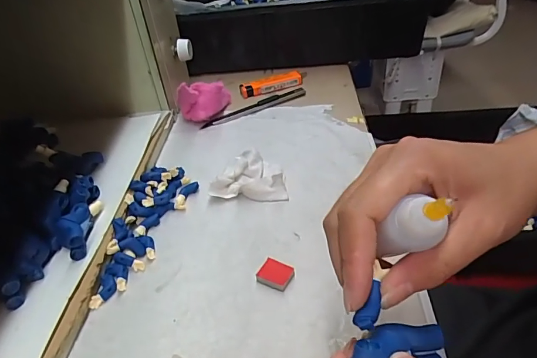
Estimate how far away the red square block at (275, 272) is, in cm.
28.5
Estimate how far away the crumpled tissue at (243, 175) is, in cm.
37.0
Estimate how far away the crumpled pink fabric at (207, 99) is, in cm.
47.2
